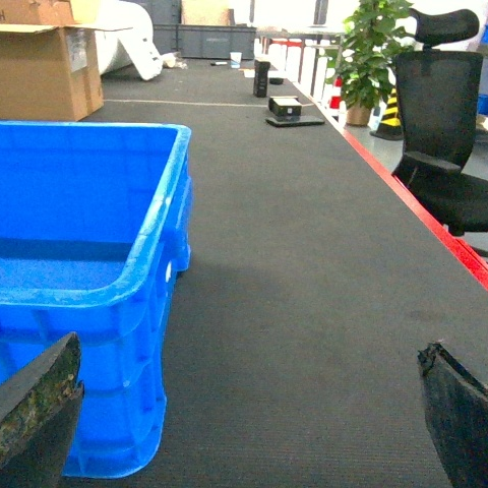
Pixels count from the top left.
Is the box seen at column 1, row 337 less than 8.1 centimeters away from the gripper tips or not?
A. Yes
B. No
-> B.
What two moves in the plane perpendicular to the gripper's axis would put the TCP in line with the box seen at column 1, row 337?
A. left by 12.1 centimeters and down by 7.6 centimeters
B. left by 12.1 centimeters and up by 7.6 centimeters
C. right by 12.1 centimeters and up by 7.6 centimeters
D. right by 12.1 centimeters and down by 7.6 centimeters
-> A.
